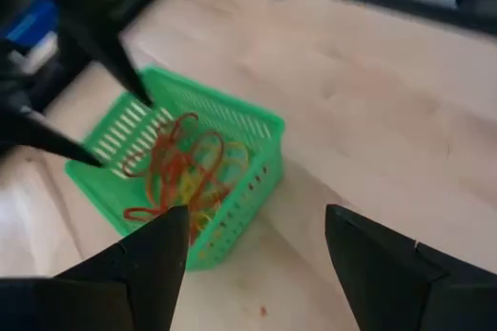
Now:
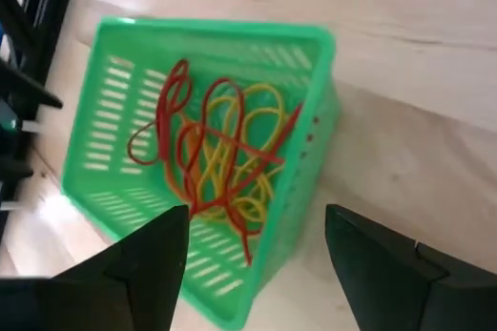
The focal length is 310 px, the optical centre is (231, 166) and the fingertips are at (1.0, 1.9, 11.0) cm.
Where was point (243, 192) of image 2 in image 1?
[202, 210]
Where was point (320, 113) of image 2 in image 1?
[268, 167]
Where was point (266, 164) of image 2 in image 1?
[224, 196]
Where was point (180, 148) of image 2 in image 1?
[167, 168]
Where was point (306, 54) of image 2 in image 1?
[268, 130]
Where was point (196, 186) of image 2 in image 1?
[168, 198]
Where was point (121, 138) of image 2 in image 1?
[119, 154]
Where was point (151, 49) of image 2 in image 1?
[171, 96]
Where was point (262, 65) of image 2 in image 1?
[244, 130]
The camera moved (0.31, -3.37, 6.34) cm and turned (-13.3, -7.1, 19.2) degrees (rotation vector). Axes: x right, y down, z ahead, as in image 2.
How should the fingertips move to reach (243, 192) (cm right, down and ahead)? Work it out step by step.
Same point in image 1: (202, 210)
Lens distortion: small
With the camera's turn undone = (202, 210) rotated by (13.3, 7.1, -19.2) degrees = (244, 140)
Shift in y = 140 - 192 = -52 px
Pixels from centre = 140 - 166 = -26 px
Depth = (focal length · move down - pixels from centre · move ahead) / shift = (310 · (-3.37) - (-26) · 6.34) / (-52) = (-1044.7 - (-164.84)) / (-52) = -879.86 / (-52) = 16.9 cm
Right of the camera = (x - centre x) · depth / focal length = (243 - 231) · 16.9 / 310 = 0.7 cm
Down from the camera = (y - centre y) · depth / focal length = (192 - 166) · 16.9 / 310 = 1.4 cm
Offset = (right, down, depth) - fingertips = (0.7, 1.4, 16.9) - (1.0, 1.9, 11.0) = (-0.3, -0.5, 5.9) cm
Between the fingers? no
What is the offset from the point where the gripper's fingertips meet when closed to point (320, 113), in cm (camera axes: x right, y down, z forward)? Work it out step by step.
Same point in image 1: (268, 167)
Lens distortion: small
With the camera's turn undone = (268, 167) rotated by (13.3, 7.1, -19.2) degrees = (295, 74)
Shift in y = 74 - 113 = -39 px
Pixels from centre = 74 - 166 = -92 px
Depth = (focal length · move down - pixels from centre · move ahead) / shift = (310 · (-3.37) - (-92) · 6.34) / (-39) = (-1044.7 - (-583.28)) / (-39) = -461.42 / (-39) = 11.8 cm
Right of the camera = (x - centre x) · depth / focal length = (320 - 231) · 11.8 / 310 = 3.4 cm
Down from the camera = (y - centre y) · depth / focal length = (113 - 166) · 11.8 / 310 = -2.0 cm
Offset = (right, down, depth) - fingertips = (3.4, -2.0, 11.8) - (1.0, 1.9, 11.0) = (2.4, -3.9, 0.8) cm
Between the fingers? no
